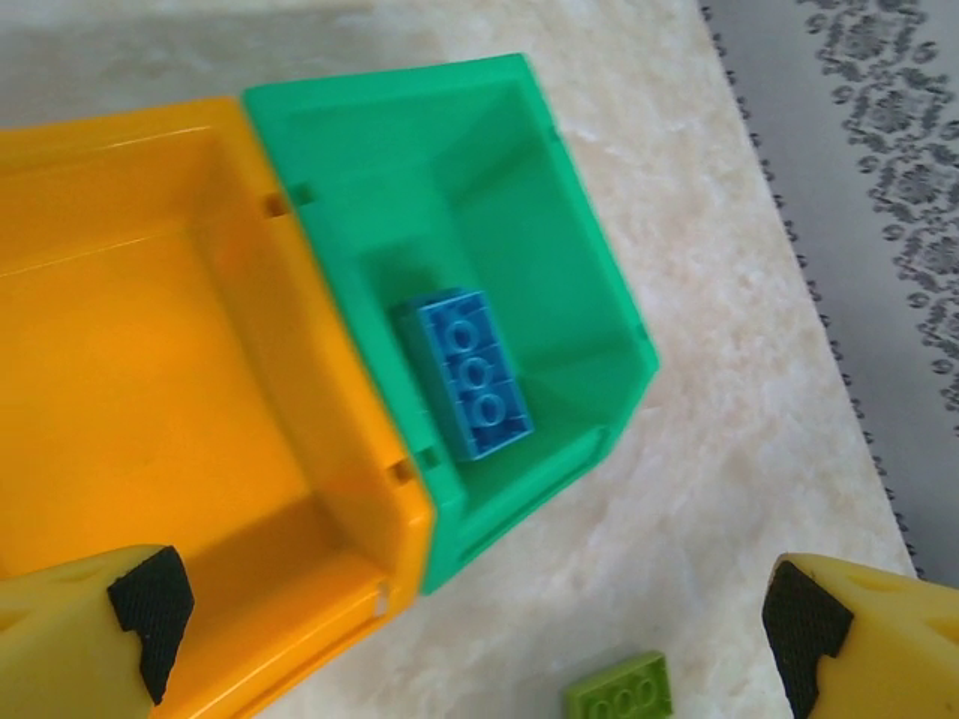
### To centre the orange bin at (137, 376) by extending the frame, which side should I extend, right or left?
left

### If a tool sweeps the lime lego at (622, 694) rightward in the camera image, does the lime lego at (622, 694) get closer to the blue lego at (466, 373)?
no

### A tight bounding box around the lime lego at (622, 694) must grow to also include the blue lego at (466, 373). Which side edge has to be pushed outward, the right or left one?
left

